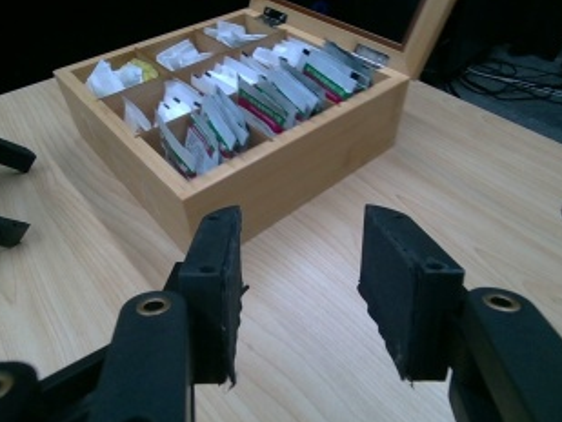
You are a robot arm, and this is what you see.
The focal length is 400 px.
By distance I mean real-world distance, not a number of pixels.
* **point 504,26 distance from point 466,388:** 233 centimetres
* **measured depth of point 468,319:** 7 centimetres
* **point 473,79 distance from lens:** 185 centimetres
